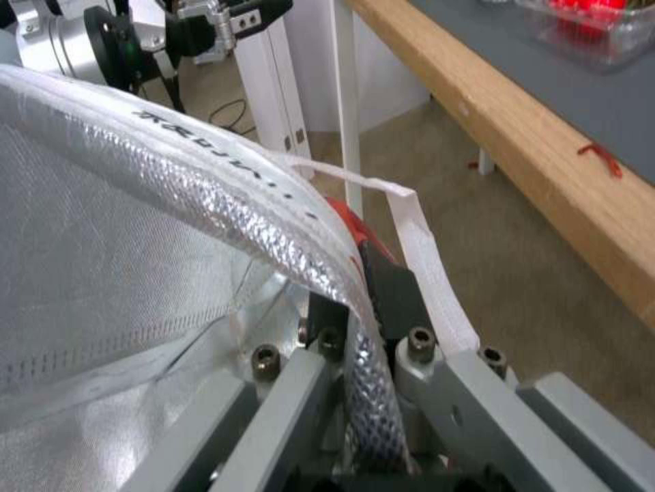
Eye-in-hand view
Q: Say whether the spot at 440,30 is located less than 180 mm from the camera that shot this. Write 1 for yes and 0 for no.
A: 0
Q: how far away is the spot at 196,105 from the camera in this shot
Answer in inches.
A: 73.4 in
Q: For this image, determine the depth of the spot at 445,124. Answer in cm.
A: 138.9 cm
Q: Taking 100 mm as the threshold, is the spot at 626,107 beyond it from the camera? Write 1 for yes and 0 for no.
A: 1
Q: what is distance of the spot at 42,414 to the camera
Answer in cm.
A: 15.9 cm
